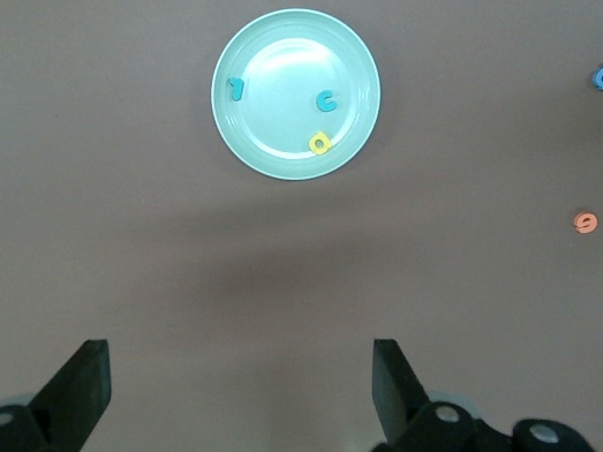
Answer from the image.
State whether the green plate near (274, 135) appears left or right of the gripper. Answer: right
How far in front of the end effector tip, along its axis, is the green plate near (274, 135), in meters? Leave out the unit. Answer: 0.393
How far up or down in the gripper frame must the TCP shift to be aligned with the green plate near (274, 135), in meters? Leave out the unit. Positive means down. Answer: -0.083
